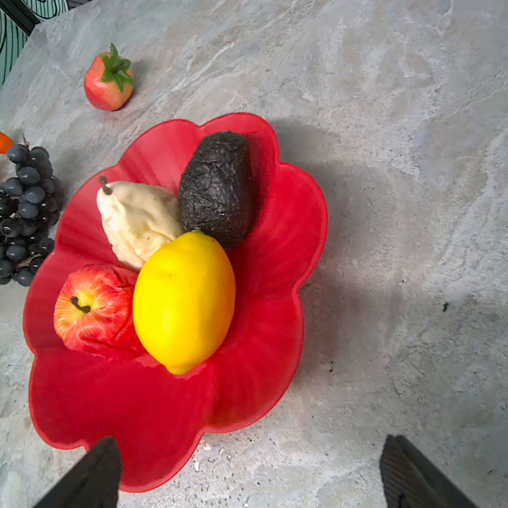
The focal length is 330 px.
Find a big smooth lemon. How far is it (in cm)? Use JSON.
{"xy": [185, 287], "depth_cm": 20.7}
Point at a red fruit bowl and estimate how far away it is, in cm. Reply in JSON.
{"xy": [94, 397], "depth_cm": 24.1}
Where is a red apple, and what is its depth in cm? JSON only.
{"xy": [94, 326], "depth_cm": 22.5}
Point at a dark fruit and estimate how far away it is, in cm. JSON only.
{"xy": [9, 226], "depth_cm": 34.9}
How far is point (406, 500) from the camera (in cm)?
8.3
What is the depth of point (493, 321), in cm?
18.5
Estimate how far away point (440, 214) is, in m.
0.218
